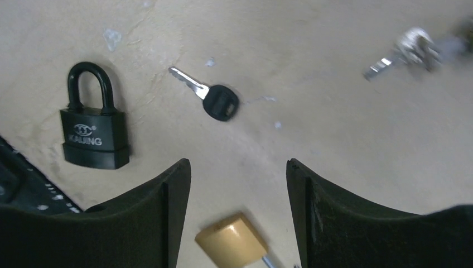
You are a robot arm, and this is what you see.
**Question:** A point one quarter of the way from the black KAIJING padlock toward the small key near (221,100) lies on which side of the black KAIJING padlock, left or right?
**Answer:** right

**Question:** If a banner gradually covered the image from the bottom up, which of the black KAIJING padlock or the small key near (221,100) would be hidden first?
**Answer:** the black KAIJING padlock

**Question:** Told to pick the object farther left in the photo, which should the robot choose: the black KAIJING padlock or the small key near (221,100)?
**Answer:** the black KAIJING padlock

